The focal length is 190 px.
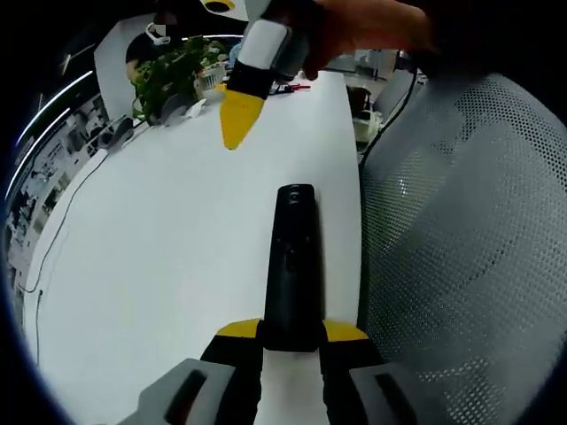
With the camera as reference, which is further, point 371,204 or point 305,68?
point 371,204

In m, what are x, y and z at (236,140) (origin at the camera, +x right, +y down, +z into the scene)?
(-0.040, -0.062, 0.120)

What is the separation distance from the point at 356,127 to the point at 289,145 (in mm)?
596

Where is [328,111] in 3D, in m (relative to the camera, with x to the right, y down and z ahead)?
(0.080, -0.262, 0.360)

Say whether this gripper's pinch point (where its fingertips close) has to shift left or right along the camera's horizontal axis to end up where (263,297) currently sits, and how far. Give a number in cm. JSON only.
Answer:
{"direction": "left", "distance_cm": 2.0}

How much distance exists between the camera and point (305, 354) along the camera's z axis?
0.11 m

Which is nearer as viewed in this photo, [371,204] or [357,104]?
[371,204]

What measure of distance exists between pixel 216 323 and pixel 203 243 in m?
0.08

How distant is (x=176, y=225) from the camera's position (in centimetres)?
17.9

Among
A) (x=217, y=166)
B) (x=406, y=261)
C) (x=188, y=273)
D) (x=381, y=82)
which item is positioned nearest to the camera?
(x=406, y=261)

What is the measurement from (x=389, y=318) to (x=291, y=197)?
125 mm

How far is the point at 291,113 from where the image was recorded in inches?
13.67

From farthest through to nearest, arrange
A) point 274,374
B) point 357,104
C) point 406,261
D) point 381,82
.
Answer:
1. point 381,82
2. point 357,104
3. point 406,261
4. point 274,374

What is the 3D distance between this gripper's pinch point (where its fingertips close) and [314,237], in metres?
0.05

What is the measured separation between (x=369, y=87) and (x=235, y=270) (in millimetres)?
4144

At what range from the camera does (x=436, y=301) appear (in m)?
0.08

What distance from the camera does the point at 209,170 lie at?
0.23 meters

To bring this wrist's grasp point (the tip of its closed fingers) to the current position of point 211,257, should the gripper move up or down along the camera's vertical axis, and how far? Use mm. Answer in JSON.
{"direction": "up", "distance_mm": 23}

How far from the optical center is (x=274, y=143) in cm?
26.6

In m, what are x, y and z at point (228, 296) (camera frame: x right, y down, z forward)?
(-0.051, 0.055, 0.135)

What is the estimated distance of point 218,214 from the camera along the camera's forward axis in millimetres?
185

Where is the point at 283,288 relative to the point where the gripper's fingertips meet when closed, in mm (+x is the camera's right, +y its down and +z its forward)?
(-3, -11, -9)

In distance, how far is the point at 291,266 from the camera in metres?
0.12

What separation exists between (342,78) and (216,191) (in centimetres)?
96.8

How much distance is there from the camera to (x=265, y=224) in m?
0.17

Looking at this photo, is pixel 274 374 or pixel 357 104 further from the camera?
pixel 357 104

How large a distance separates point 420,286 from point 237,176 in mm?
221
